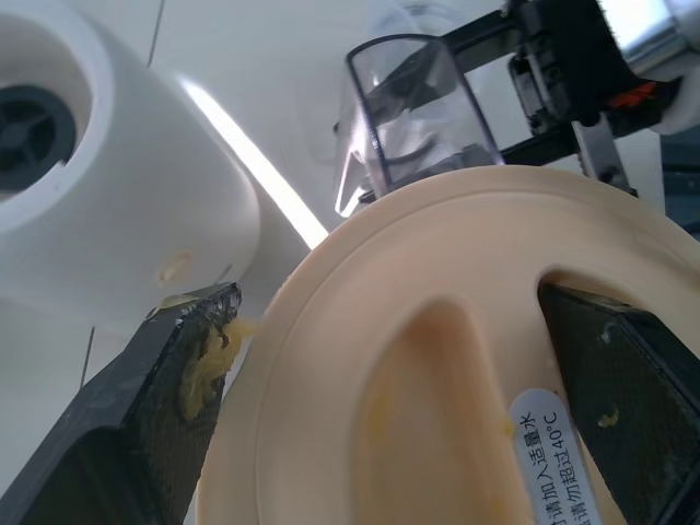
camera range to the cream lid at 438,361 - 99 mm.
